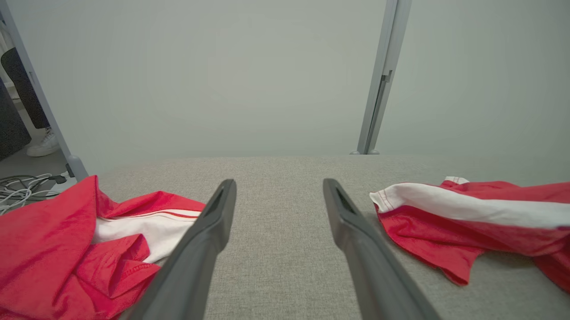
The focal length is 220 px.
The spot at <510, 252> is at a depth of 8.9 inches.
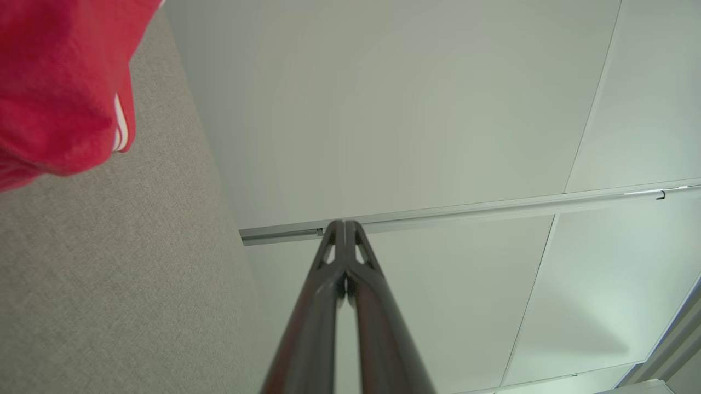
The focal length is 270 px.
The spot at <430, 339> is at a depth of 44.0 inches.
